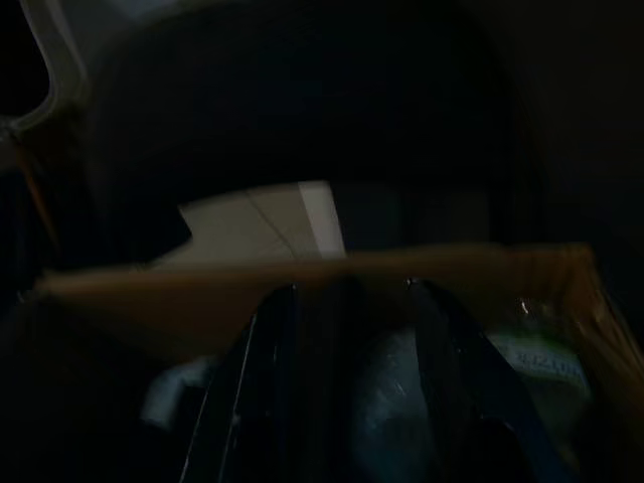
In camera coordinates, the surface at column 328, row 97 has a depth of 0.34 m.
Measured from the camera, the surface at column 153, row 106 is 0.36 m away.
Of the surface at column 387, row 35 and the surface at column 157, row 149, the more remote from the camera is the surface at column 157, row 149.
